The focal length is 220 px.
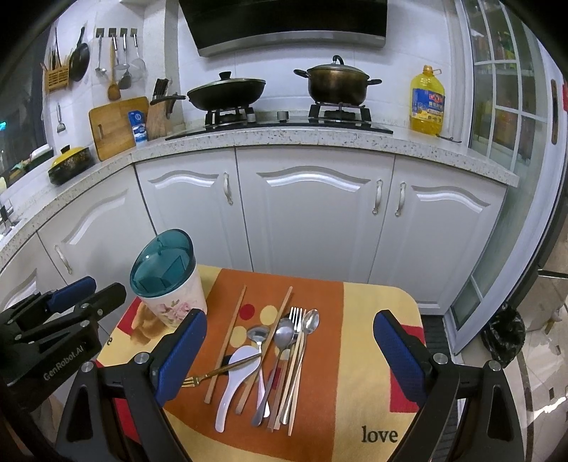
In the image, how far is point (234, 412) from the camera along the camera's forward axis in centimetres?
23.9

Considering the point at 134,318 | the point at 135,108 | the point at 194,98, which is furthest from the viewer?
the point at 135,108

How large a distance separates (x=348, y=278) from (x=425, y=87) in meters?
0.916

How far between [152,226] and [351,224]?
32.02 inches

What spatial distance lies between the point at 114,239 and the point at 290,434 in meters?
0.813

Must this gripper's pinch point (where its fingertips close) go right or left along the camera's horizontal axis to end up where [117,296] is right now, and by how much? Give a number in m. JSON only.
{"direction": "left", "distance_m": 0.136}

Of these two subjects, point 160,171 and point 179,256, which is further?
point 160,171

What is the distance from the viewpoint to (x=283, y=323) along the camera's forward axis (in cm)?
34.9

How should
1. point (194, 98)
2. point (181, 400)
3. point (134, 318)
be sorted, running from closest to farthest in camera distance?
1. point (181, 400)
2. point (134, 318)
3. point (194, 98)

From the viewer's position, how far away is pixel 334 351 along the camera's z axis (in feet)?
1.031

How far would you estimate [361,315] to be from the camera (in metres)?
0.365

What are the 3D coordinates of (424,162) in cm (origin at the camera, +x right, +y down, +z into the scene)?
(37.7, -24.5, 47.4)

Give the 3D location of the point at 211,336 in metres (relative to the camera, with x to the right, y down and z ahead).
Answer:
(-0.128, 0.144, 0.343)

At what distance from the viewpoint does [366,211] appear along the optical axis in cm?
61.0

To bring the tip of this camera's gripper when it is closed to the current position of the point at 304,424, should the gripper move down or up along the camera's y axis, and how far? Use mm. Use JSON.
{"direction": "down", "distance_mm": 192}

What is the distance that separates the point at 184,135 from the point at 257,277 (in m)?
0.555

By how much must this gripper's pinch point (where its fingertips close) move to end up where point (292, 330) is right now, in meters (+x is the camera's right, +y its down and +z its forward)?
(0.010, 0.089, 0.207)

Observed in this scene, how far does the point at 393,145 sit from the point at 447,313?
891 millimetres

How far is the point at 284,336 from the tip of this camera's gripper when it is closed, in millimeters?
223

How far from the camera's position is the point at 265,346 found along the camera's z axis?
1.054 feet

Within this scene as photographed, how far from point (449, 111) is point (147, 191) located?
56.11 inches

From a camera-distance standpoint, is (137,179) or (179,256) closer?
(179,256)

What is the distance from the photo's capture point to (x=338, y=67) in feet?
1.722

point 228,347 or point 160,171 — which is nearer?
point 228,347

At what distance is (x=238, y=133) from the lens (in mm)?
518

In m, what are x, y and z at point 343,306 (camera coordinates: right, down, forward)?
(0.105, 0.100, 0.384)

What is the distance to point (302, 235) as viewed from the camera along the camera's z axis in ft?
2.337
